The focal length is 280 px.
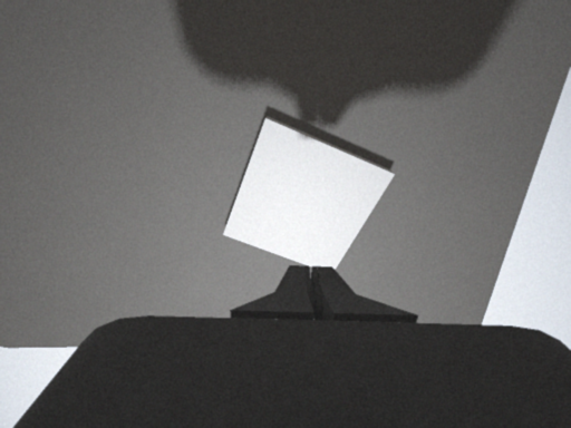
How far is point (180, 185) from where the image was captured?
7.65 inches

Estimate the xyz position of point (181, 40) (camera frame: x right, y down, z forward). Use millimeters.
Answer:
(-58, -96, 155)

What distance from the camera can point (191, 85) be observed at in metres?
0.17

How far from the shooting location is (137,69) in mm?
162

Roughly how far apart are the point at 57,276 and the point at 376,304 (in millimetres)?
270

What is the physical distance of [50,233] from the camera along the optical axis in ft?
0.71

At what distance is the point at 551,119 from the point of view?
165 millimetres

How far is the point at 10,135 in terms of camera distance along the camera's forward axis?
0.18 m

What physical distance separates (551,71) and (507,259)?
0.13 m

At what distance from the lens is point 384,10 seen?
145 millimetres

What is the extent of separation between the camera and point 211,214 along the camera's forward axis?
0.20 meters

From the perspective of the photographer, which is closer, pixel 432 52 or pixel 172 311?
pixel 432 52

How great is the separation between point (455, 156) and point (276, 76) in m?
0.12

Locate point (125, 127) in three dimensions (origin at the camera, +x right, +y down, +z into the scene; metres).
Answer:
(-0.102, -0.055, 0.178)

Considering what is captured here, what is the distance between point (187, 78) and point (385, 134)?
123mm

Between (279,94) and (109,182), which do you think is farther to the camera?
(109,182)

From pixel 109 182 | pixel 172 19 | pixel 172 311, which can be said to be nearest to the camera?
pixel 172 19
